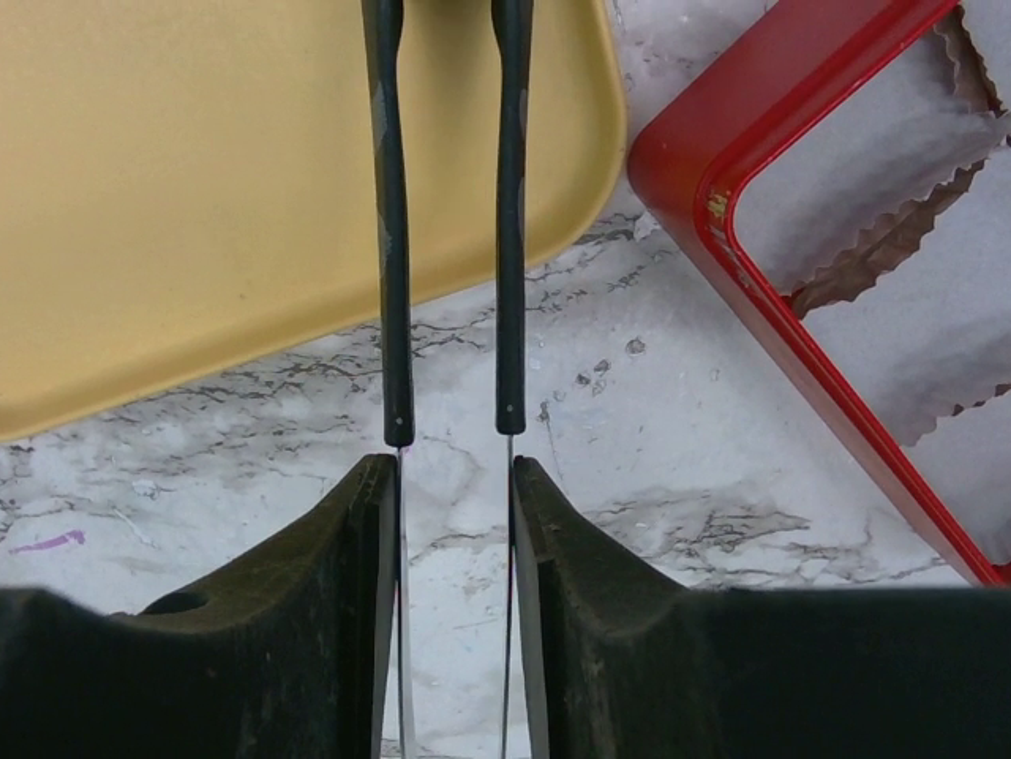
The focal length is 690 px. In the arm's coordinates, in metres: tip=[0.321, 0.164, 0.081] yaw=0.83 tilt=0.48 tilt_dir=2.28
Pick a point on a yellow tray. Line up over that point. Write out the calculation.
Yellow tray: at (92, 217)
Spot straight below the gripper: (449, 360)
Gap right in the picture ≈ -0.095 m
Gap up in the picture ≈ 0.046 m
Picture right, in the arm's axes = (cos(yaw), sin(yaw)) = (cos(0.83), sin(0.83)) = (0.675, 0.738)
Picture up, in the arm's axes = (-sin(yaw), cos(yaw)) = (-0.738, 0.675)
Move = gap right × picture right + gap up × picture up = -0.095 × (0.675, 0.738) + 0.046 × (-0.738, 0.675) = (-0.098, -0.039) m
New position = tip + move = (0.321, 0.164) + (-0.098, -0.039) = (0.223, 0.125) m
Length of the move = √((-0.098)² + (-0.039)²) = 0.105 m
Lined up before the move (within 0.02 m)? 0.105 ≥ 0.02, so no
